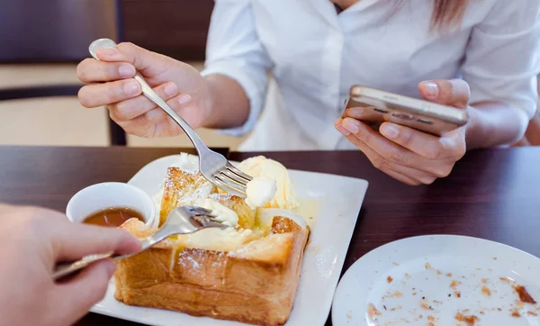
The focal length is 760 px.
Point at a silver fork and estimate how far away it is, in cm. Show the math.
Pixel: (168, 230)
Edge pixels: (51, 276), (213, 215)
Size in pixels = sqrt((213 - 51)^2 + (276 - 215)^2) = 173 px
Real size: about 13.5 cm
Depth = focal length * real size / size in pixels = 760 * 13.5 / 173 = 59.3 cm
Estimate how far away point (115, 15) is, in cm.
93.4
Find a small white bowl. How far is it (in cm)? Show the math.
Pixel: (111, 200)
Edge pixels: (67, 203), (153, 202)
Size in pixels = sqrt((153 - 67)^2 + (203 - 202)^2) = 86 px
Real size: about 7.6 cm
Depth = focal length * real size / size in pixels = 760 * 7.6 / 86 = 67.2 cm
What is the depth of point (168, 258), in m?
0.59
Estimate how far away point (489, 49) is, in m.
0.83
